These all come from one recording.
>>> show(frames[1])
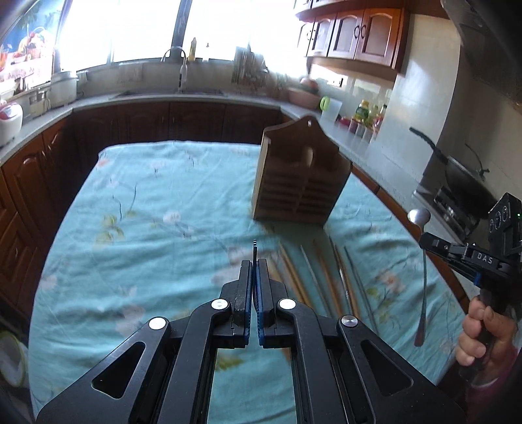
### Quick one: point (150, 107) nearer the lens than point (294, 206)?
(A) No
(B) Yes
A

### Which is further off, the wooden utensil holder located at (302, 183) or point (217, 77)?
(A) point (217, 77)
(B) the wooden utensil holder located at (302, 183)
A

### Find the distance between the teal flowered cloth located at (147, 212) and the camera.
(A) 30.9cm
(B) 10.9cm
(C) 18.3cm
A

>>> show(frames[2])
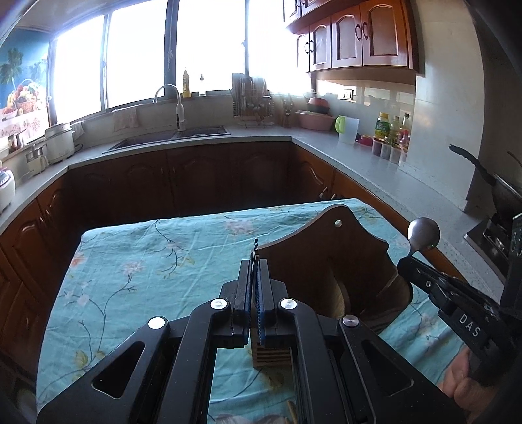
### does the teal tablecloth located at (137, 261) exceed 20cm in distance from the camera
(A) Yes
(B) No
A

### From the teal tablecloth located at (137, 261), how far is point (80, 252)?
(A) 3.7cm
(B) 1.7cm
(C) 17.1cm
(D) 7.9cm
C

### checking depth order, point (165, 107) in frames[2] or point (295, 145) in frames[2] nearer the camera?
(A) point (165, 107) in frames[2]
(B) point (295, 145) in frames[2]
B

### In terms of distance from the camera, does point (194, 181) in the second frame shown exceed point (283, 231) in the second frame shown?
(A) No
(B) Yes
B

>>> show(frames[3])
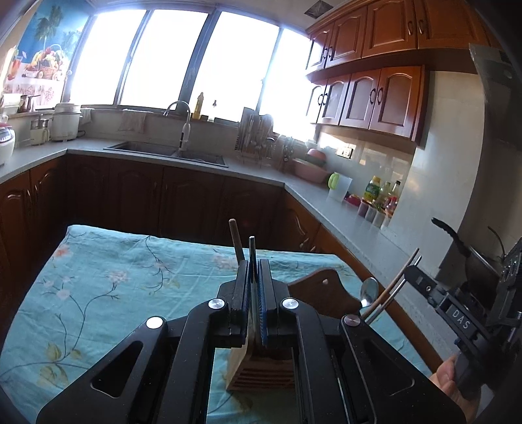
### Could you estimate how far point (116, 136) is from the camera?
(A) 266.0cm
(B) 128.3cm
B

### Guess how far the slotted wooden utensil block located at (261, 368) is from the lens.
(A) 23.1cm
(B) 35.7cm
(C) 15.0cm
C

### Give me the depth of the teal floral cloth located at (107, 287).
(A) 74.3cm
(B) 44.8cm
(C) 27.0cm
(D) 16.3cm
C

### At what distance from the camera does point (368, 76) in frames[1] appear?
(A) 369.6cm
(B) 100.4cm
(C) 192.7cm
B

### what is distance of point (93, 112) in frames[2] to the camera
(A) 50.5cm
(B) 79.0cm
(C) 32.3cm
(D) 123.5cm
D

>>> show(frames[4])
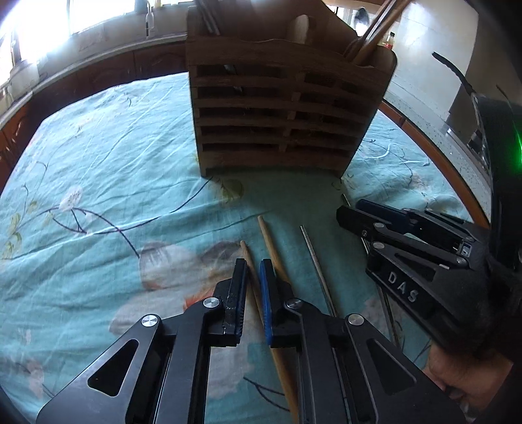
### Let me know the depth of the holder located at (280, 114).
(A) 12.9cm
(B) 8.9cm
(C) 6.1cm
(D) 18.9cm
A

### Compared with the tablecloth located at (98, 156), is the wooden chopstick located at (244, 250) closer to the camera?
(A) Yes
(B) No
A

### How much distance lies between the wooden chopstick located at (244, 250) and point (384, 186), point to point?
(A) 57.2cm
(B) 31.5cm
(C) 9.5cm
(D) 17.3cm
D

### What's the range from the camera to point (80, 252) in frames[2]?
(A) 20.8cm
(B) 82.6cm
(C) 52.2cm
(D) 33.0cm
D

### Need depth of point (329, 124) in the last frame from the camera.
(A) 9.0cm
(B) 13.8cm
B

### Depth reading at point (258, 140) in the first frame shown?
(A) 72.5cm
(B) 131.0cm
B

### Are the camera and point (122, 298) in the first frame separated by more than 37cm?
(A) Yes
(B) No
B

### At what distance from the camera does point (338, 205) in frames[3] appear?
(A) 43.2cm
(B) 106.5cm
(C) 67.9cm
B

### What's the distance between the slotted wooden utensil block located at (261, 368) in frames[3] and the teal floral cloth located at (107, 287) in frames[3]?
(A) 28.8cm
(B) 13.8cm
A

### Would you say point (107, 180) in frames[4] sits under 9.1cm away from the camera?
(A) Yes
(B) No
B

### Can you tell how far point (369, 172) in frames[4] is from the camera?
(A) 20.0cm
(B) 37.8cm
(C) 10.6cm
A

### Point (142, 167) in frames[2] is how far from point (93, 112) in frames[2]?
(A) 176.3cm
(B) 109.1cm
B

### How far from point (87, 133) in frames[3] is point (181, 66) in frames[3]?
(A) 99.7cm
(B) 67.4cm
A

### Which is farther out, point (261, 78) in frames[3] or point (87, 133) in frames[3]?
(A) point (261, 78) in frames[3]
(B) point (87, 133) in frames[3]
A

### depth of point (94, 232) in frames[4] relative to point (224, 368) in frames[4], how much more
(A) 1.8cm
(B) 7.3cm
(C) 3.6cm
C

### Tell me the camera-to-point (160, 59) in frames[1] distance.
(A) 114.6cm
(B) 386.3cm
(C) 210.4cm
A

